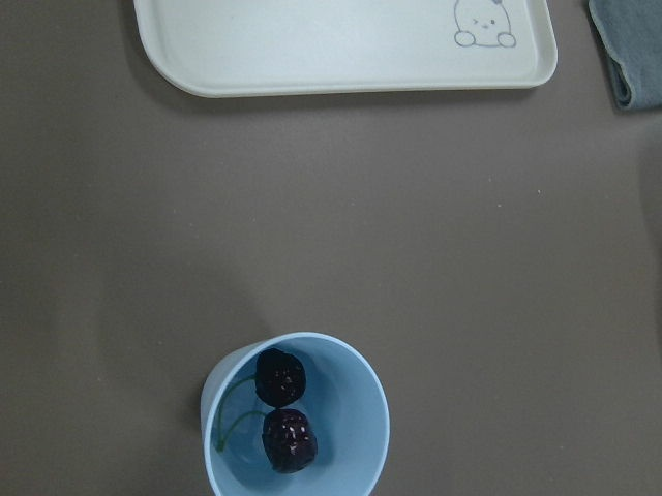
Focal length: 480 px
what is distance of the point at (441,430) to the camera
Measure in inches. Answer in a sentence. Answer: The point at (441,430) sits about 12.0 inches away.
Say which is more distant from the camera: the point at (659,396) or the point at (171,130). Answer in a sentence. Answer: The point at (659,396) lies farther out.
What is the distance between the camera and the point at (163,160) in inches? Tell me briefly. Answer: Close to 10.1 inches.
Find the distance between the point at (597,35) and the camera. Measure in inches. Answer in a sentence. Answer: I'd say 16.4 inches.
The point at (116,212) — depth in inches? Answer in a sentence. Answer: It's roughly 9.6 inches from the lens.
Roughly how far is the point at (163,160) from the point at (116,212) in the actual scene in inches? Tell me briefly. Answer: About 1.5 inches.
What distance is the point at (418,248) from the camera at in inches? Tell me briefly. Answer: 12.4 inches or so.
